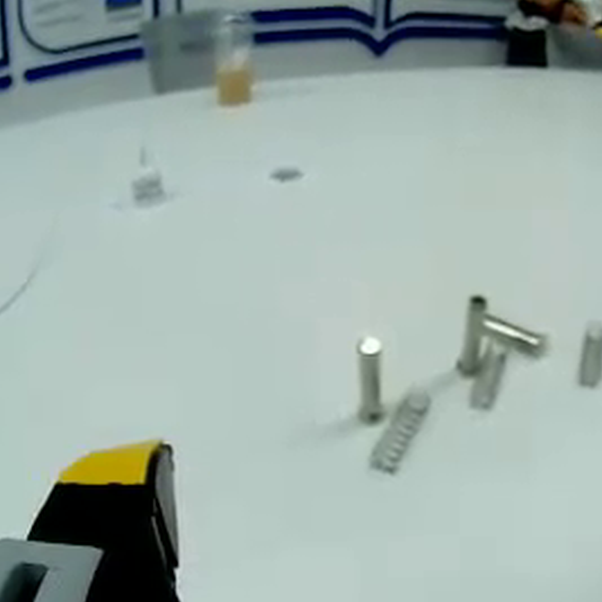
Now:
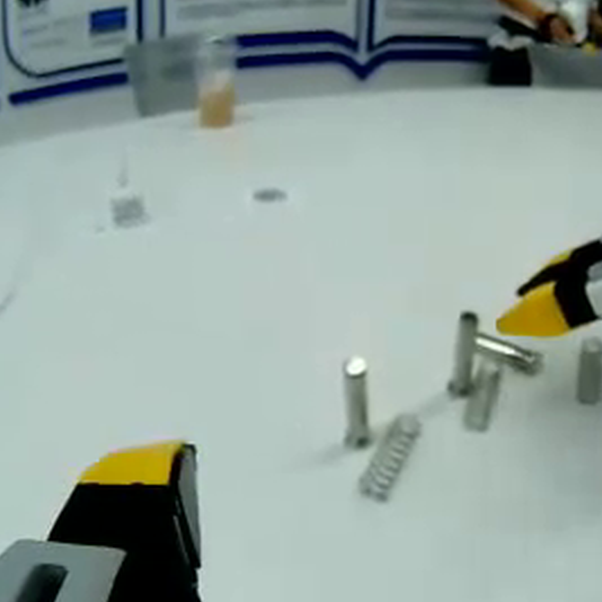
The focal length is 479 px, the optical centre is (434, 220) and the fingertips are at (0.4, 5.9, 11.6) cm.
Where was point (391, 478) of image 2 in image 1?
[400, 452]
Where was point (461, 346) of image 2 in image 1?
[469, 328]
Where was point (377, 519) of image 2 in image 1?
[385, 493]
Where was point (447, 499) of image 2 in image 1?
[453, 473]
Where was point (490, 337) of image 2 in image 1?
[498, 320]
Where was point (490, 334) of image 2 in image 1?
[498, 317]
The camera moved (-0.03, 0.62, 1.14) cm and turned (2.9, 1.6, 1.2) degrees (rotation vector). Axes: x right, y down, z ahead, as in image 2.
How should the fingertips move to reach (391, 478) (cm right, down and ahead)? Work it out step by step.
Same point in image 1: (400, 452)
Lens distortion: too large to triangulate
Depth ~ 22.4 cm
Right of the camera ~ -2.3 cm
Down from the camera ~ 13.5 cm
From the fingertips = (right, down, depth) - fingertips = (-2.3, 13.5, 22.4) - (0.4, 5.9, 11.6) = (-2.7, 7.6, 10.8) cm
Would closing now pinch that exact spot? no
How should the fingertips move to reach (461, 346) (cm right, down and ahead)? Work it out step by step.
Same point in image 1: (469, 328)
Lens distortion: small
Corrected for the turn = (469, 328) rotated by (-2.9, -1.6, -1.2) degrees = (458, 353)
Shift in y = 353 - 346 = 7 px, too small to triangulate
Depth ~ 26.8 cm
Right of the camera ~ 1.5 cm
Down from the camera ~ 7.2 cm
From the fingertips = (right, down, depth) - fingertips = (1.5, 7.2, 26.8) - (0.4, 5.9, 11.6) = (1.1, 1.3, 15.2) cm
Would closing now pinch that exact spot? no
